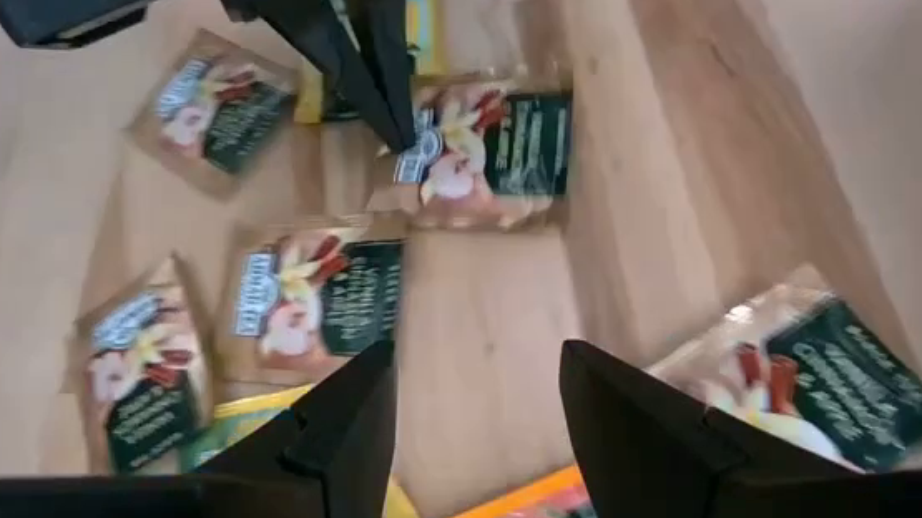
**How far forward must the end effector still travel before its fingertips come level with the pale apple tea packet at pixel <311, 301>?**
approximately 8.8 centimeters

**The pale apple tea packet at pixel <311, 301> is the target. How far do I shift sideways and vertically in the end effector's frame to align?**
5.8 centimeters left / 2.7 centimeters down

